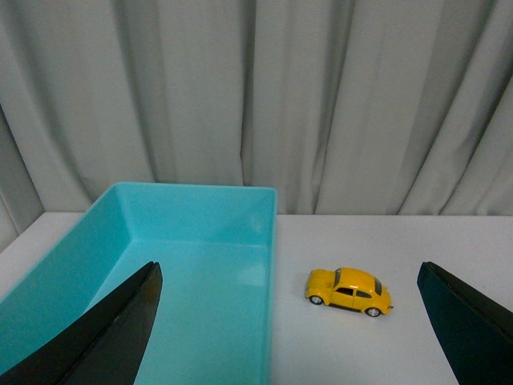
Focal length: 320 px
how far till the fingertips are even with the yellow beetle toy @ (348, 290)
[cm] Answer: ~19.9 cm
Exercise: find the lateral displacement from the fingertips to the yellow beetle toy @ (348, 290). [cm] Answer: 10.2 cm to the right
